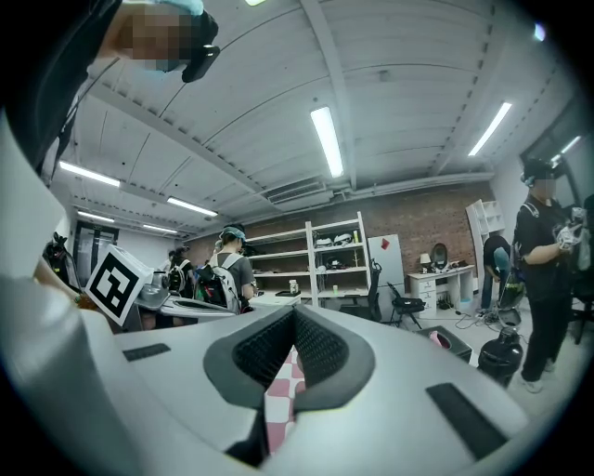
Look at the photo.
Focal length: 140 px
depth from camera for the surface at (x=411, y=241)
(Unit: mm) 2532 mm from the camera.
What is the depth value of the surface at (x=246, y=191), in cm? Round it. It's about 317 cm away.
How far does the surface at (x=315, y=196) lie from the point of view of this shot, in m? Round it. Roughly 3.02 m.
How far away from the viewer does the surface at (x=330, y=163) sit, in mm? It's roughly 1874 mm from the lens.
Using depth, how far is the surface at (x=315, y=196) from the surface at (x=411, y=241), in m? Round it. Close to 2.35 m.
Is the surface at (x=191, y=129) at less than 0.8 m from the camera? nope
